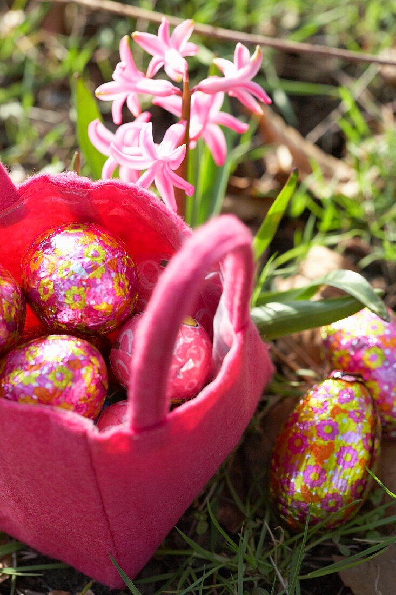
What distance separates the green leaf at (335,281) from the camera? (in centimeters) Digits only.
27
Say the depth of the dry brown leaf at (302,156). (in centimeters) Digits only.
39
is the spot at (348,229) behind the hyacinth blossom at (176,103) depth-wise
Yes
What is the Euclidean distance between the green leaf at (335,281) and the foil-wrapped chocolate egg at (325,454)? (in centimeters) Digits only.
6
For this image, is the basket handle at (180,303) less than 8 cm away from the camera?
No
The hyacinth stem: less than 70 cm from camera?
Yes
